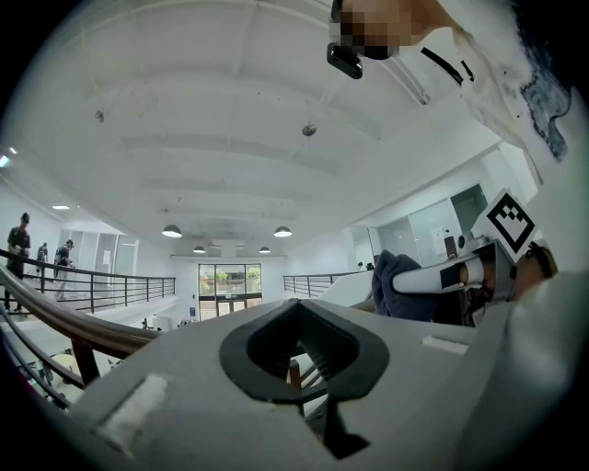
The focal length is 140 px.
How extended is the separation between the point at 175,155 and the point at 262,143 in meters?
1.924

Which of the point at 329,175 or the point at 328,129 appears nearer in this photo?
the point at 328,129

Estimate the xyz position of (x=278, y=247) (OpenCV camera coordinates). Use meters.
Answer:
(-0.960, 0.880, 7.445)

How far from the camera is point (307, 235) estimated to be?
496.2cm

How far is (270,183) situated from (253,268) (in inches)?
203.59

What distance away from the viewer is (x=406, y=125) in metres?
1.709

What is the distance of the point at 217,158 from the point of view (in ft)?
8.524

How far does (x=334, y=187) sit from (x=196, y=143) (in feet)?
10.992

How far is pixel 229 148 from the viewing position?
94.93 inches

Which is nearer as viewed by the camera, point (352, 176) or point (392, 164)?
point (392, 164)

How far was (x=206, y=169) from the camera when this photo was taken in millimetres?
2819

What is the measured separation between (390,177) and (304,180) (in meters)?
2.171

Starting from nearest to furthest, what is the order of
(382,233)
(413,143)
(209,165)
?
(413,143) → (209,165) → (382,233)

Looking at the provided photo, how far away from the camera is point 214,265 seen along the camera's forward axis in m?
6.464

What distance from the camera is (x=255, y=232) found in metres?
6.191

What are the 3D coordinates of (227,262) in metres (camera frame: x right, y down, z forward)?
(-3.551, 1.615, 6.741)

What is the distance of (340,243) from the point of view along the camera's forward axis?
3773 mm
